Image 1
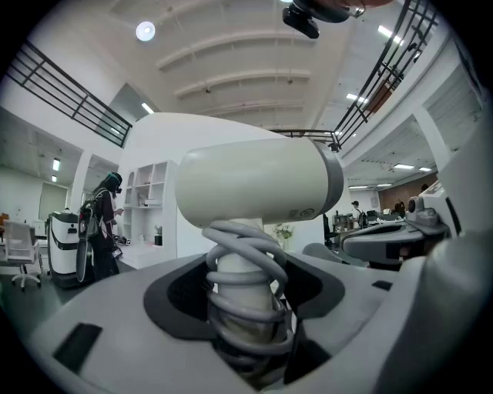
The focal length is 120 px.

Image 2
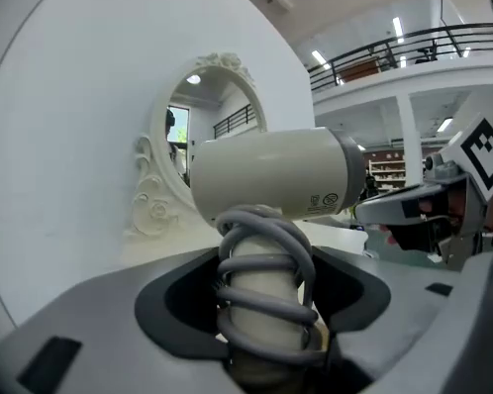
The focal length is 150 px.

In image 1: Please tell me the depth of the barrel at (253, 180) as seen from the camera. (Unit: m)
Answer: Around 0.08 metres.
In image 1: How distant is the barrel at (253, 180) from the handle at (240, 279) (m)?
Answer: The distance is about 0.07 metres.
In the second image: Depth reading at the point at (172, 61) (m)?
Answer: About 0.40 metres from the camera.
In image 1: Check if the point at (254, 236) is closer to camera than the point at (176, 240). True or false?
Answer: true
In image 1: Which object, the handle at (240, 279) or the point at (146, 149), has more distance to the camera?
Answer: Looks like the point at (146, 149).
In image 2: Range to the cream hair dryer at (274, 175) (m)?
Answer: About 0.09 metres from the camera.
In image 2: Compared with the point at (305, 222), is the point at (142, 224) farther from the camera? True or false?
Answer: false
